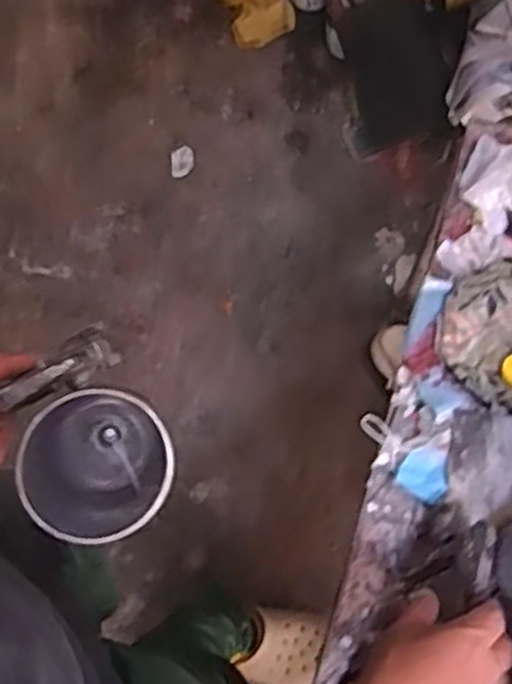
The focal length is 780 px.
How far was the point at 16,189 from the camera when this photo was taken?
168.6 centimetres

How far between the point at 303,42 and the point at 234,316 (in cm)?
65.1

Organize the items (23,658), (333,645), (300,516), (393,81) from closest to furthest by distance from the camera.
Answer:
(23,658), (333,645), (300,516), (393,81)

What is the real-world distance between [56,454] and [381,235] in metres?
1.156

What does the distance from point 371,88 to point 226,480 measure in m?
0.865

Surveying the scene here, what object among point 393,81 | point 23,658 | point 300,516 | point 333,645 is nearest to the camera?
point 23,658

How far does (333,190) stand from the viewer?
5.306ft

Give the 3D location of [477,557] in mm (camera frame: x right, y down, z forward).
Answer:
(182, 174, 649)

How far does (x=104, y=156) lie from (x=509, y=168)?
1.088 meters

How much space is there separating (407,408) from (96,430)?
0.328 m

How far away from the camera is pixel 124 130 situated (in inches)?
66.17

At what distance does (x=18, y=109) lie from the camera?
1717 millimetres

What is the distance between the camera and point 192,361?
5.035ft

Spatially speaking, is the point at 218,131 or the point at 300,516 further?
the point at 218,131

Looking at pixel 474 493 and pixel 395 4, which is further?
pixel 395 4

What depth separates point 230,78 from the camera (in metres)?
1.700

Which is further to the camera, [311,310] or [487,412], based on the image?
[311,310]

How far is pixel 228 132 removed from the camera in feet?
5.396

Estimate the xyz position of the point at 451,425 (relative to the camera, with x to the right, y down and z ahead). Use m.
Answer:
(0.185, 0.078, 0.737)

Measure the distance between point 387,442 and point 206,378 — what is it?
808mm

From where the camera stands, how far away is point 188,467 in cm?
147.5

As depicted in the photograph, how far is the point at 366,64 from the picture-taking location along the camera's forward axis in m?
1.620

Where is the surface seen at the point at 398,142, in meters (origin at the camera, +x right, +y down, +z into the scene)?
(0.307, -0.429, 1.622)
